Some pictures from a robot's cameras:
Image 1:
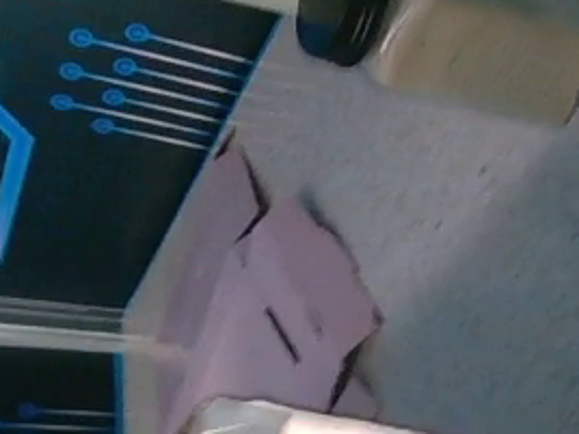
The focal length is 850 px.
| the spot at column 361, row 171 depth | 47.1 centimetres. |
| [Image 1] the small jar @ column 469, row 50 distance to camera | 28.5 centimetres. |
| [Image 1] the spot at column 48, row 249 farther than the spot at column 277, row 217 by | 35.9 centimetres. |
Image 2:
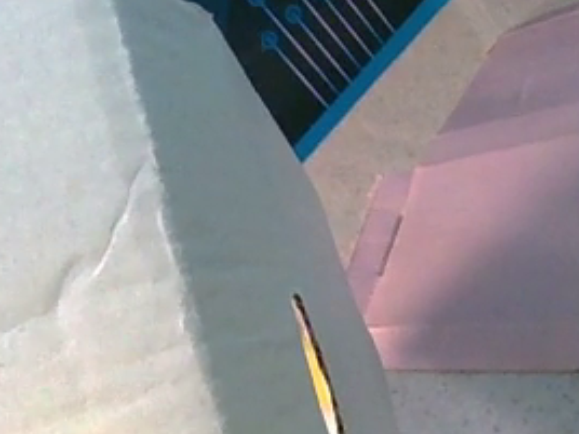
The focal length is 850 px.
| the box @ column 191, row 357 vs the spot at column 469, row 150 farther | The spot at column 469, row 150. |
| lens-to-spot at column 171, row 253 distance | 9.9 centimetres. |
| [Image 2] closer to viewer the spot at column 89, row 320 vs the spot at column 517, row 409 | The spot at column 89, row 320. |
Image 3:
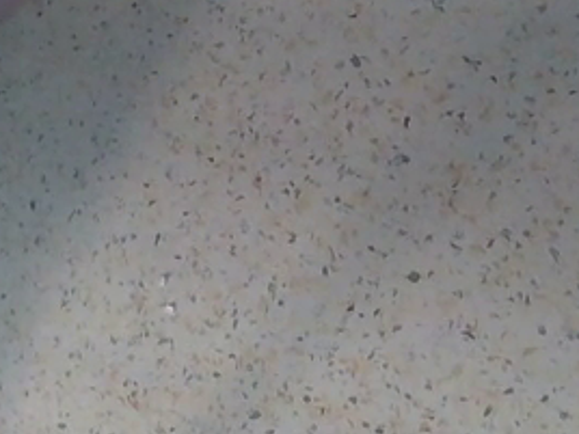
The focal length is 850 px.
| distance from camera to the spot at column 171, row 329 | 29.9 centimetres. |
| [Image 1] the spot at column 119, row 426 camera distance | 94.3 centimetres. |
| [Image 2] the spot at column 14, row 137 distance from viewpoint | 10.5 centimetres. |
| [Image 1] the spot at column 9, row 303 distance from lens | 93.8 centimetres. |
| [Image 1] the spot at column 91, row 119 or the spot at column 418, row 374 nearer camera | The spot at column 418, row 374. |
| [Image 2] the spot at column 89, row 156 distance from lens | 10.3 centimetres. |
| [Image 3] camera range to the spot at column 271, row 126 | 29.2 centimetres. |
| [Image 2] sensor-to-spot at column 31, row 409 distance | 10.1 centimetres. |
